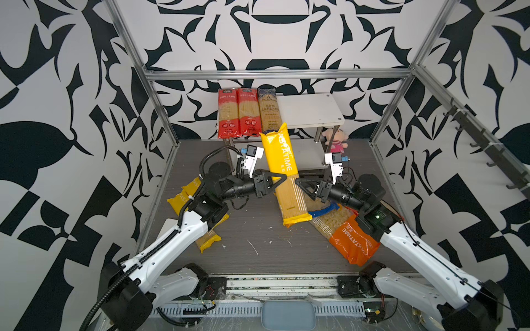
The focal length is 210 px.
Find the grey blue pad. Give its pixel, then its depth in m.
(276, 314), 0.680 m
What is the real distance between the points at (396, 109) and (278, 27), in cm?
73.1
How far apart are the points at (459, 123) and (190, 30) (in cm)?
103.9
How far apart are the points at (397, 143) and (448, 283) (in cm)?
80.4
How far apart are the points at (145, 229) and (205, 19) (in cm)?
92.1
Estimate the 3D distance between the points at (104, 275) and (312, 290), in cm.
64.3
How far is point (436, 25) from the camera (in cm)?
80.6
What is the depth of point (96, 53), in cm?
70.1
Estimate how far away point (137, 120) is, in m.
0.93
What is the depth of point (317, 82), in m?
1.02
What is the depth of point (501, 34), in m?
0.60
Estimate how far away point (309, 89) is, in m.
1.04
